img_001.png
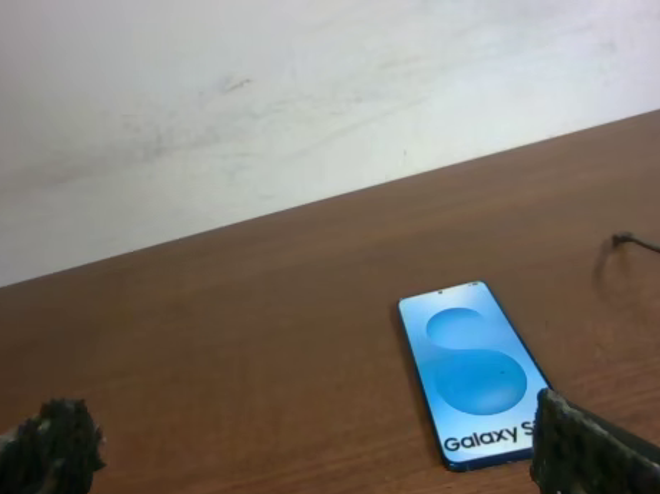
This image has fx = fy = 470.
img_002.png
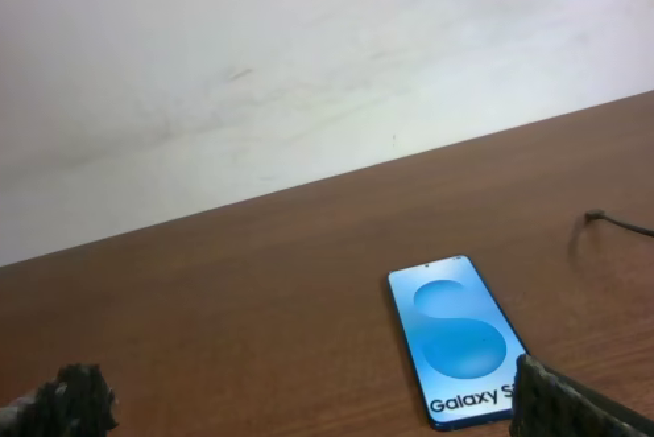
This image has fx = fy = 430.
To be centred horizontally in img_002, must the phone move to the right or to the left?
left
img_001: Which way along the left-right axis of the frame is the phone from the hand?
right
